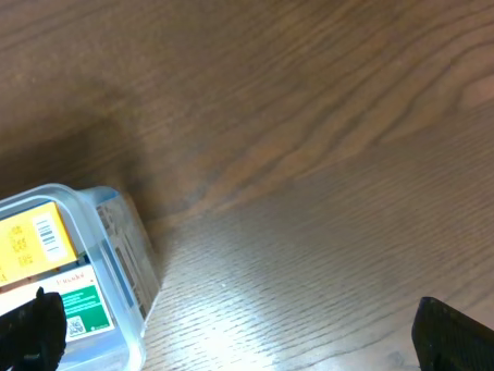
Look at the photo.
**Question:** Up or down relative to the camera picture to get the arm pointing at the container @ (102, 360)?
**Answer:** It's down.

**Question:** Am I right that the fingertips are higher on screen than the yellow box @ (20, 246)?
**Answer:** No.

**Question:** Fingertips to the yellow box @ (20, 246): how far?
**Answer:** Approximately 18.4 cm.

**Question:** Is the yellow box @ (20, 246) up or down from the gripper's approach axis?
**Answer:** It's down in the gripper's frame.

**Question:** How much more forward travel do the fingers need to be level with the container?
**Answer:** 10.9 cm along the approach axis.

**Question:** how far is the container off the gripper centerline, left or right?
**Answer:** From here, 9.9 cm left.

